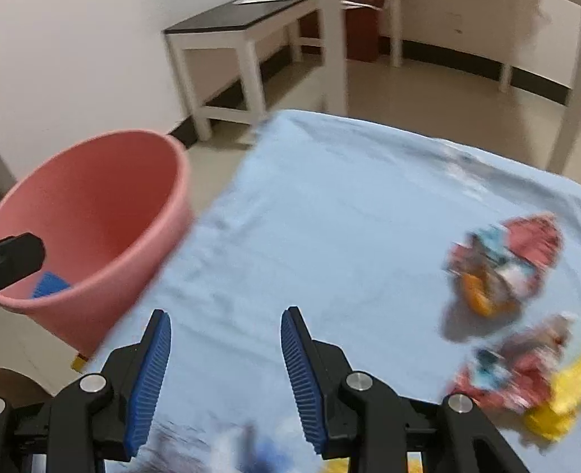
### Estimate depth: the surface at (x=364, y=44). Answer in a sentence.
The camera sees the surface at (x=364, y=44) at a depth of 161.1 cm.

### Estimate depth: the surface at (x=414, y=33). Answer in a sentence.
The camera sees the surface at (x=414, y=33) at a depth of 156.7 cm.

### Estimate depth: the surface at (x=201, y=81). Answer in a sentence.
The camera sees the surface at (x=201, y=81) at a depth of 115.3 cm.

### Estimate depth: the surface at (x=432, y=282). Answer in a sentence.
The camera sees the surface at (x=432, y=282) at a depth of 22.5 cm.

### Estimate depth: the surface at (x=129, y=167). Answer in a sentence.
The camera sees the surface at (x=129, y=167) at a depth of 34.1 cm.

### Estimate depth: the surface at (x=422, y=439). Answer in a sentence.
The camera sees the surface at (x=422, y=439) at a depth of 6.9 cm.

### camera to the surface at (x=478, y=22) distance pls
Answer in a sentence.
The surface at (x=478, y=22) lies at roughly 134.2 cm from the camera.

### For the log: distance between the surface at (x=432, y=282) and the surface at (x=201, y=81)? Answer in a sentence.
The surface at (x=432, y=282) and the surface at (x=201, y=81) sit about 118.2 cm from each other.

